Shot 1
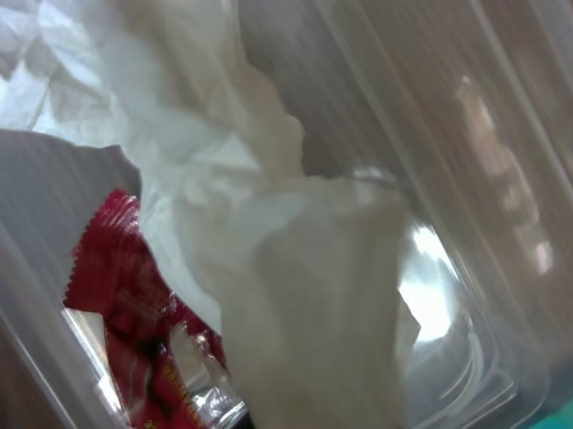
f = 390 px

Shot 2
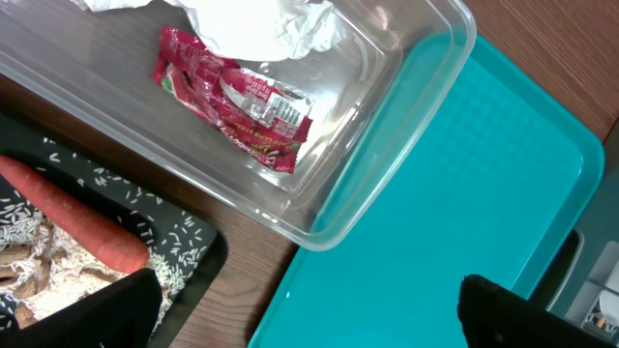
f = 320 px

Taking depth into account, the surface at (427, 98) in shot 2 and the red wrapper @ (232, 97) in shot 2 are 15 centimetres apart.
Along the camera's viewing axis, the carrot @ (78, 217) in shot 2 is 24 centimetres out.
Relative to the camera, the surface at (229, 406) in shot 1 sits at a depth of 16 centimetres.
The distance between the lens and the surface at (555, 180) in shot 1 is 17 centimetres.
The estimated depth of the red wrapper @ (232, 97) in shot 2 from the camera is 25 centimetres.
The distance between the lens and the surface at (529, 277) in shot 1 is 17 centimetres.
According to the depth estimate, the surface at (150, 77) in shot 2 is 25 centimetres from the camera.
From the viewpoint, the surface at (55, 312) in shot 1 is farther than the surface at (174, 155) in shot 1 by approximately 4 centimetres.
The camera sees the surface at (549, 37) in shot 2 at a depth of 34 centimetres.
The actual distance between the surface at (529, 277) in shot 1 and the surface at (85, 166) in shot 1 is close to 21 centimetres.
